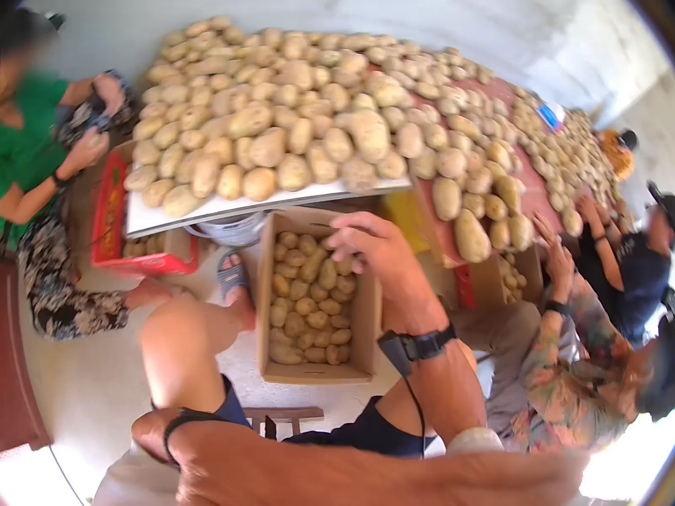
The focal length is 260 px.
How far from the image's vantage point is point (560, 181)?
0.644 meters

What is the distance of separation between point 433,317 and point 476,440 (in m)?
0.193

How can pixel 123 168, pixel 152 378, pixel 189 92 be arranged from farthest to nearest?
pixel 123 168, pixel 189 92, pixel 152 378

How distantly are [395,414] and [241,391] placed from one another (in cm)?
52.6

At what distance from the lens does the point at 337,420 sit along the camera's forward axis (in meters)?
0.746

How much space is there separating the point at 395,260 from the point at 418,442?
12.57 inches

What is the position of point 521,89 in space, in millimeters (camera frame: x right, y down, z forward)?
(860, -751, 785)

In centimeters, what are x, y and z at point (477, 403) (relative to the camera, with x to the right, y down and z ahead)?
(20.0, 21.1, 28.1)

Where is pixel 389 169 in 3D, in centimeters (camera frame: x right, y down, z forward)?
(10.0, -16.0, 47.2)

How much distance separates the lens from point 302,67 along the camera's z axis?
438mm

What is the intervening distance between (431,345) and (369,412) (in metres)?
0.224

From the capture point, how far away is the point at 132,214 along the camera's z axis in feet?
1.243

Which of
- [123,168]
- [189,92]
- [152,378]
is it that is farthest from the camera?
[123,168]

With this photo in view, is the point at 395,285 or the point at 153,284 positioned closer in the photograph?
the point at 395,285

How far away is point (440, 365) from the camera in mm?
310

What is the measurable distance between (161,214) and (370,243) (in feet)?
1.176

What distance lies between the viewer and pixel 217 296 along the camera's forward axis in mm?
726

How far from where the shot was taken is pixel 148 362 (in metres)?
0.246

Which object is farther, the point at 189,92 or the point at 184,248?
the point at 184,248

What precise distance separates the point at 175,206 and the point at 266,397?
2.069 ft

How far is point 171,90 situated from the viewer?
41.9 cm

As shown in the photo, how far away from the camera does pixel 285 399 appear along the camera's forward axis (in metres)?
0.717
